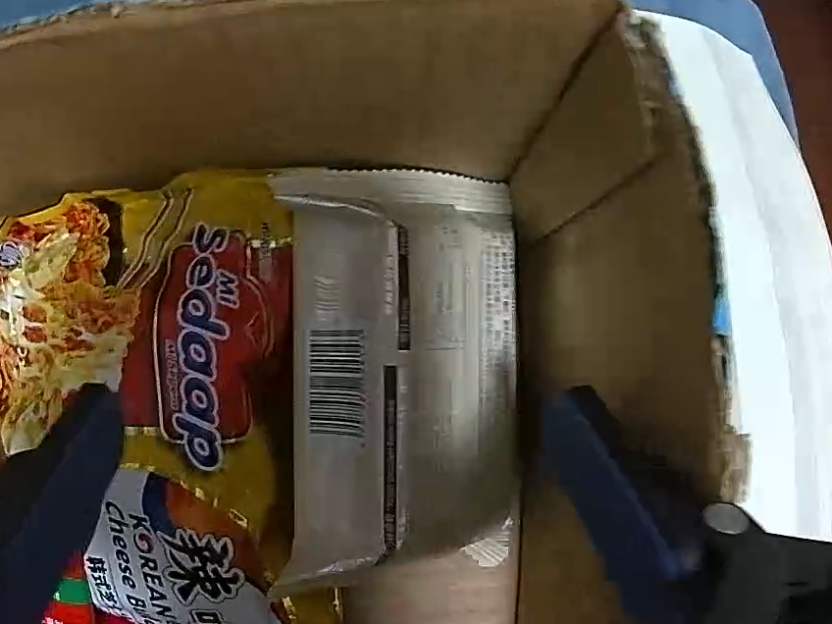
Input: Compared with the silver pack at (419, 345), which side is the Sedaap noodle pack at (182, 345) on in the image, left or right?
Output: Left
Input: Robot gripper fingers open to 2 centimetres: is the silver pack at (419, 345) narrow enough to fit between them?
Output: No
